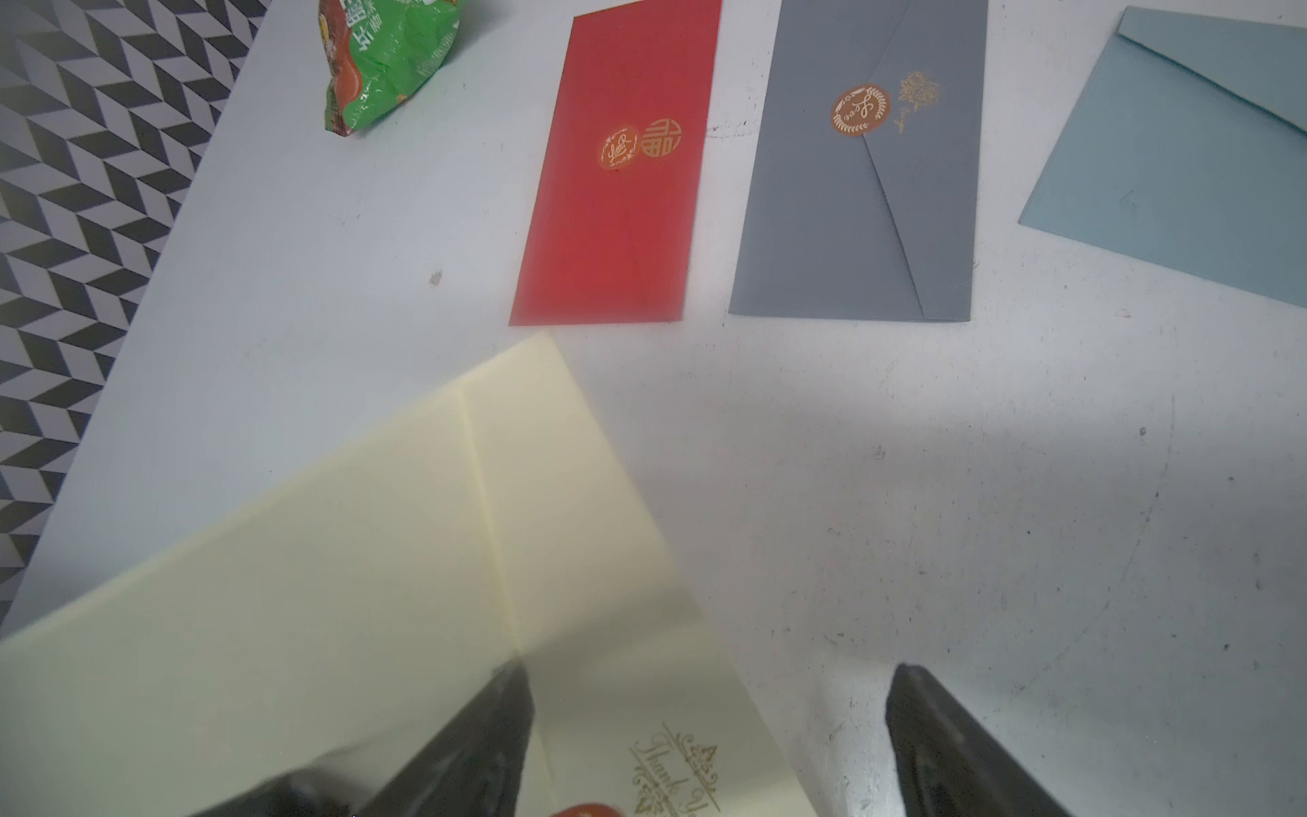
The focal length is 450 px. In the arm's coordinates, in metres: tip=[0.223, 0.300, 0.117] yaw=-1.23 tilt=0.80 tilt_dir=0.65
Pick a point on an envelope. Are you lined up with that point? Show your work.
Envelope: at (860, 216)
Where the gripper would land if it went straight down: (760, 628)
Offset right in the image: about 0.056 m
Offset up in the image: about 0.179 m
Image right, in the arm's axes = (cos(yaw), sin(yaw)) = (cos(-1.23), sin(-1.23)) = (0.334, -0.942)
Image up, in the arm's axes = (-sin(yaw), cos(yaw)) = (0.942, 0.334)
Move = offset right * image right + offset up * image up = 0.056 * (0.334, -0.942) + 0.179 * (0.942, 0.334) = (0.187, 0.007) m
Goal = tip + move = (0.223, 0.300) + (0.187, 0.007) = (0.410, 0.307) m
Length of the move = sqrt(0.187^2 + 0.007^2) = 0.187 m
Lined up (within 0.02 m)? 0.187 >= 0.02, so no
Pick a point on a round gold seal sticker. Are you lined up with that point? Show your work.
Round gold seal sticker: at (860, 111)
Where the gripper would land if it went straight down: (760, 628)
Offset right in the image: about 0.061 m
Offset up in the image: about 0.238 m
Image right, in the arm's axes = (cos(yaw), sin(yaw)) = (cos(-1.23), sin(-1.23)) = (0.334, -0.942)
Image up, in the arm's axes = (-sin(yaw), cos(yaw)) = (0.942, 0.334)
Move = offset right * image right + offset up * image up = 0.061 * (0.334, -0.942) + 0.238 * (0.942, 0.334) = (0.245, 0.022) m
Goal = tip + move = (0.223, 0.300) + (0.245, 0.022) = (0.468, 0.322) m
Length of the move = sqrt(0.245^2 + 0.022^2) = 0.246 m
Lined up (within 0.02 m)? 0.246 >= 0.02, so no
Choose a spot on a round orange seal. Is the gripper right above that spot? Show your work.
Round orange seal: at (619, 148)
Where the gripper would land if it went straight down: (760, 628)
Offset right in the image: about -0.077 m
Offset up in the image: about 0.256 m
Image right, in the arm's axes = (cos(yaw), sin(yaw)) = (cos(-1.23), sin(-1.23)) = (0.334, -0.942)
Image up, in the arm's axes = (-sin(yaw), cos(yaw)) = (0.942, 0.334)
Move = offset right * image right + offset up * image up = -0.077 * (0.334, -0.942) + 0.256 * (0.942, 0.334) = (0.215, 0.158) m
Goal = tip + move = (0.223, 0.300) + (0.215, 0.158) = (0.438, 0.458) m
Length of the move = sqrt(0.215^2 + 0.158^2) = 0.267 m
Lined up (within 0.02 m)? 0.267 >= 0.02, so no
